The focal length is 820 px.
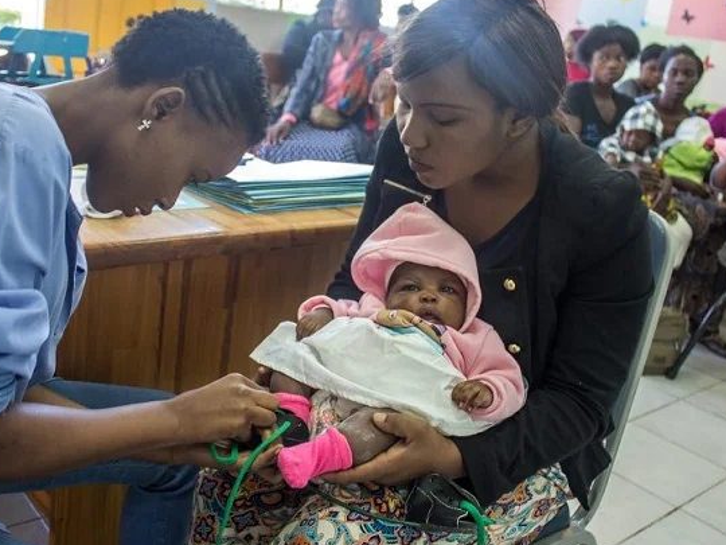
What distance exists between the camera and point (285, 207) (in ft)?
5.79

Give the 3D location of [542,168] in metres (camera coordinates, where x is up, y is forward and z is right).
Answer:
(0.17, 1.37, 0.30)

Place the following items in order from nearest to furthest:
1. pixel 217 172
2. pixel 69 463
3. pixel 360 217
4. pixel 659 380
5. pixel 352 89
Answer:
pixel 69 463
pixel 217 172
pixel 360 217
pixel 659 380
pixel 352 89

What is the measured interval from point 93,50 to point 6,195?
4948 millimetres

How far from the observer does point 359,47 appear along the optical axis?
14.9 ft

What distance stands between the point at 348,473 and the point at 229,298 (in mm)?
708

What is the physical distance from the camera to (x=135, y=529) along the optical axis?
1.43m

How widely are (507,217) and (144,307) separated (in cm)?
72

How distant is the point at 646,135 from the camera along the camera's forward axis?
3994mm

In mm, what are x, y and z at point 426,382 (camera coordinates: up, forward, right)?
(-161, 1213, 93)

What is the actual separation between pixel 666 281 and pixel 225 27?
2.66 ft

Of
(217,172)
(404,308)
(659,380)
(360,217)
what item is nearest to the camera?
(217,172)

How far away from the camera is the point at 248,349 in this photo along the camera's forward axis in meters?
1.82

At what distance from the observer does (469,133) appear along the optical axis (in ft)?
4.19

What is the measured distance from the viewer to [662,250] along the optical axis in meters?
1.38

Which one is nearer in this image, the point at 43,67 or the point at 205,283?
the point at 205,283

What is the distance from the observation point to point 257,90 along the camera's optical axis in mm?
1104

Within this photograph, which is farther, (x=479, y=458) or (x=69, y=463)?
(x=479, y=458)

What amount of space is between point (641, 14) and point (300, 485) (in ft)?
21.7

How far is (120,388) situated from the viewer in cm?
145

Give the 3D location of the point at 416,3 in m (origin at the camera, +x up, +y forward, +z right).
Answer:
(2.29, 6.97, 0.45)

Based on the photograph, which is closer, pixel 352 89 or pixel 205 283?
pixel 205 283

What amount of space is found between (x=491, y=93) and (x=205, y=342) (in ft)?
2.74
